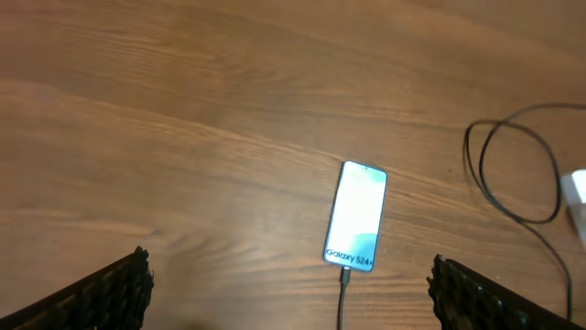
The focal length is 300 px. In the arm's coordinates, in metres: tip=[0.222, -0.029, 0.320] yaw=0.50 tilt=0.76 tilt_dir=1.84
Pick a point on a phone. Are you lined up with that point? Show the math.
Phone: at (359, 203)
Where the gripper would land, going straight down: (241, 256)
Offset right in the picture ≈ 0.173 m
Offset up in the picture ≈ 0.079 m
Picture right, in the arm's axes = (cos(yaw), sin(yaw)) = (cos(0.50), sin(0.50)) = (0.878, 0.479)
Picture up, in the arm's axes = (-sin(yaw), cos(yaw)) = (-0.479, 0.878)
Move = offset right × picture right + offset up × picture up = 0.173 × (0.878, 0.479) + 0.079 × (-0.479, 0.878) = (0.114, 0.152) m
Goal = tip + move = (0.222, -0.029) + (0.114, 0.152) = (0.336, 0.123) m
Length of the move = √(0.114² + 0.152²) = 0.190 m
Lined up (within 0.02 m)? 0.190 ≥ 0.02, so no
